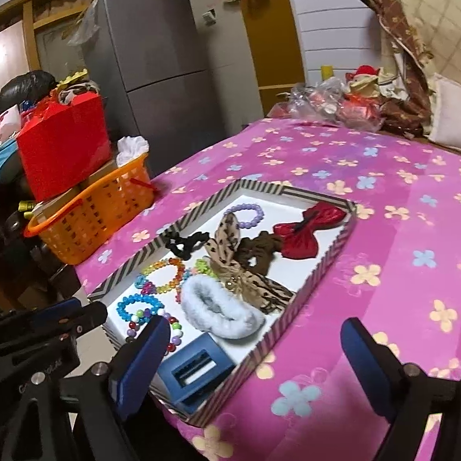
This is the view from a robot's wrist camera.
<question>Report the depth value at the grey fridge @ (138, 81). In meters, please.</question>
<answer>The grey fridge @ (138, 81) sits 0.852 meters from the camera.</answer>
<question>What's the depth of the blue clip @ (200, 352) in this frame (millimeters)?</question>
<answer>The camera sees the blue clip @ (200, 352) at a depth of 200 millimeters.</answer>
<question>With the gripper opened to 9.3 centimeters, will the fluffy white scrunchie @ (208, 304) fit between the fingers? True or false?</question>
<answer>true</answer>
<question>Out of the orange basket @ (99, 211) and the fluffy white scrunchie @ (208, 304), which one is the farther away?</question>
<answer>Of the orange basket @ (99, 211) and the fluffy white scrunchie @ (208, 304), the one sitting further away is the orange basket.</answer>
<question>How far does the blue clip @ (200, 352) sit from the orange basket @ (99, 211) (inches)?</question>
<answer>The direct distance between the orange basket @ (99, 211) and the blue clip @ (200, 352) works out to 14.7 inches.</answer>
